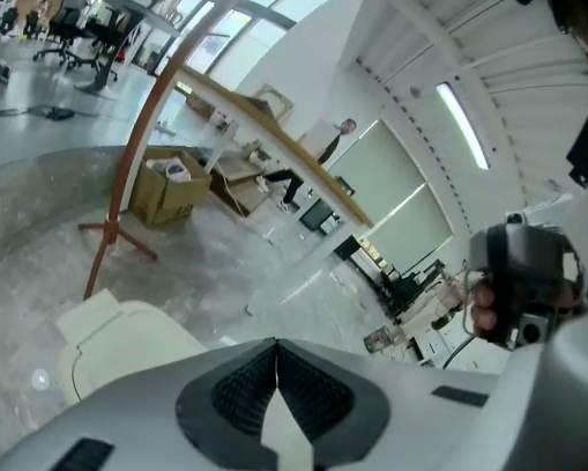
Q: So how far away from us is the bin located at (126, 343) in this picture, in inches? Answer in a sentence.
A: From the lens, the bin located at (126, 343) is about 6.4 inches away.
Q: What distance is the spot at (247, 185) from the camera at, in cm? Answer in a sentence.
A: The spot at (247, 185) lies at roughly 218.1 centimeters from the camera.
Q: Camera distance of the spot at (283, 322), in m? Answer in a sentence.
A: From the lens, the spot at (283, 322) is about 1.047 meters away.
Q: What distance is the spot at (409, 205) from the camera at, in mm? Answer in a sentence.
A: Seen from the camera, the spot at (409, 205) lies at a depth of 3657 millimeters.
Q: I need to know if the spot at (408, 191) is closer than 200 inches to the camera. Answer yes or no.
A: Yes.
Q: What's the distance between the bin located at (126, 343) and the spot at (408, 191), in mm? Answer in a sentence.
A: The Euclidean distance from the bin located at (126, 343) to the spot at (408, 191) measures 4536 millimeters.
